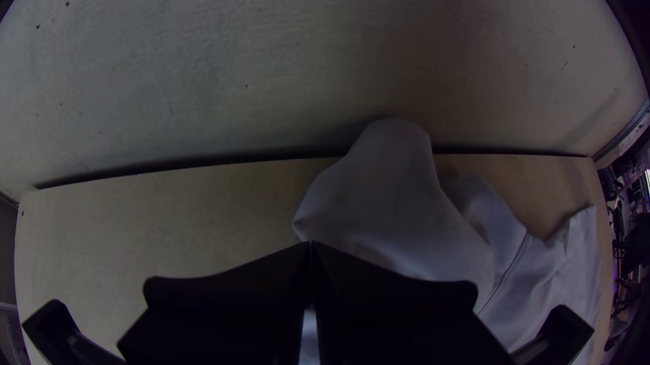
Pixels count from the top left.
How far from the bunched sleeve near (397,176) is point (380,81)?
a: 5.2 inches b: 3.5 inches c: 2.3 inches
c
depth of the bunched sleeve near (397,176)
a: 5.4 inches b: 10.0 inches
a
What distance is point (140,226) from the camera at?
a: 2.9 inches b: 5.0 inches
b
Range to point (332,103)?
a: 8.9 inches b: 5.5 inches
b
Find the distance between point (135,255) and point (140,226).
0.8 inches
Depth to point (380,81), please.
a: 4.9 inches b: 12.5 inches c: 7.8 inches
a
